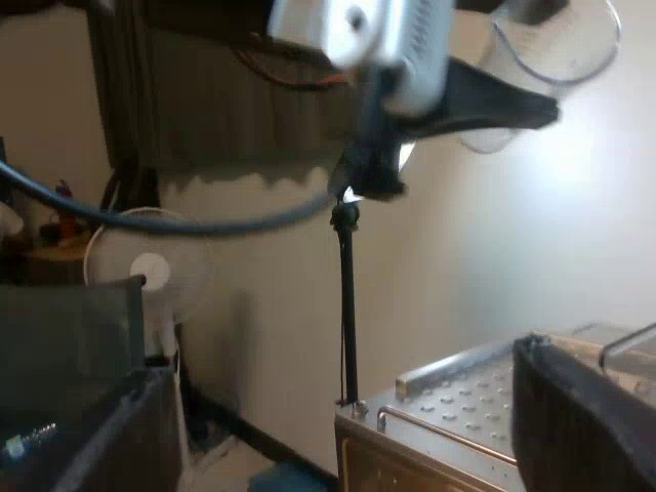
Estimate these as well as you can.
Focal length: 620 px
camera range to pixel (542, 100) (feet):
1
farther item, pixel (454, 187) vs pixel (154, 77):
pixel (154, 77)
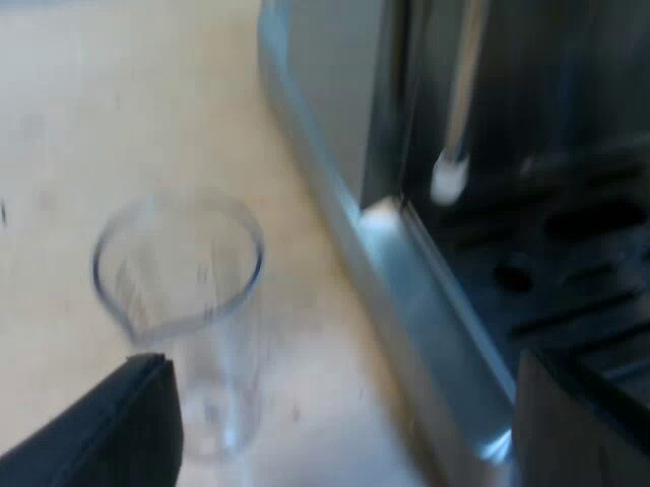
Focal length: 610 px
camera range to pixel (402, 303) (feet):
1
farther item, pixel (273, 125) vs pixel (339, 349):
pixel (273, 125)
